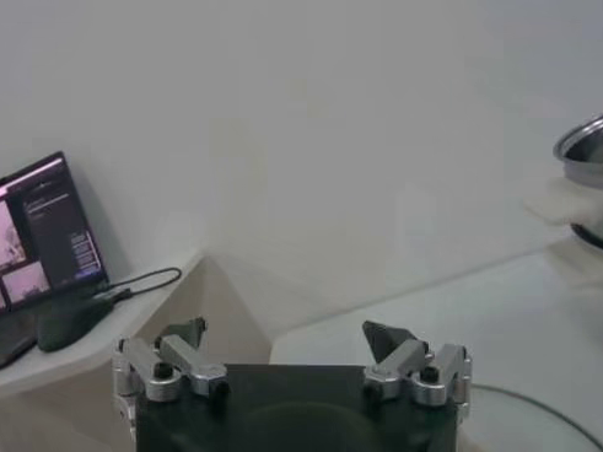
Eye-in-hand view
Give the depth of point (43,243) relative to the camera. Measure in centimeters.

71.7 centimeters or so.

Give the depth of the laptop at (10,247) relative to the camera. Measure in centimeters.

72.5 centimeters or so.

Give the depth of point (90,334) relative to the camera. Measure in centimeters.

46.7 centimeters or so.

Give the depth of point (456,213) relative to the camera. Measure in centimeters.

67.6 centimeters or so.

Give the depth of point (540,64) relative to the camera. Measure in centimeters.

61.1 centimeters or so.

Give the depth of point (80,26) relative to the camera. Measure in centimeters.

65.5 centimeters or so.

